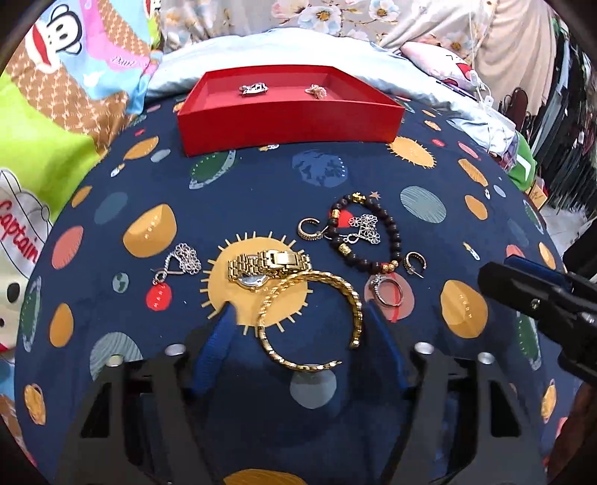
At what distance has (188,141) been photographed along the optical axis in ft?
0.621

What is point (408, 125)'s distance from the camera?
29.9 cm

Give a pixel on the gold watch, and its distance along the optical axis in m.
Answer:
(267,267), 0.128 m

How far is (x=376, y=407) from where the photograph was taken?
0.092m

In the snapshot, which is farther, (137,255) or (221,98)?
(221,98)

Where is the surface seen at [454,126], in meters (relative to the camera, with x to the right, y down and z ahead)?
(0.338, -0.252, 0.367)

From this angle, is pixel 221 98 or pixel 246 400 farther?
pixel 221 98

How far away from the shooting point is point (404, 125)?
0.295 meters

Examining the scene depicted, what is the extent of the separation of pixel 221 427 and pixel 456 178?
1.051 feet

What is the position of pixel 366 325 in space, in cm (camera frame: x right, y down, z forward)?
(3.6, 4.4, 11.2)

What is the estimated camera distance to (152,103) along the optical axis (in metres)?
0.342

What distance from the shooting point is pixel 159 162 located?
7.91 inches

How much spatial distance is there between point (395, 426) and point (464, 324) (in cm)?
8.3

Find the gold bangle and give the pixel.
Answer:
(312, 321)

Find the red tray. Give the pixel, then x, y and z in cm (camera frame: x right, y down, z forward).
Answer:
(287, 123), at (-1.1, -11.5, 20.2)

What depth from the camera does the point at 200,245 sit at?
0.475 feet

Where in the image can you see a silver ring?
(386, 289)

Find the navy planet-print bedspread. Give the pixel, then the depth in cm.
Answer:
(373, 179), 20.0 cm

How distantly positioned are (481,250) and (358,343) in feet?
0.493

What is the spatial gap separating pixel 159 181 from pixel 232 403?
0.191 meters

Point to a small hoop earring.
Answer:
[310, 228]

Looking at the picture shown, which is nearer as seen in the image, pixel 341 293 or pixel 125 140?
pixel 341 293

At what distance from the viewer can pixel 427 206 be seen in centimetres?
18.6
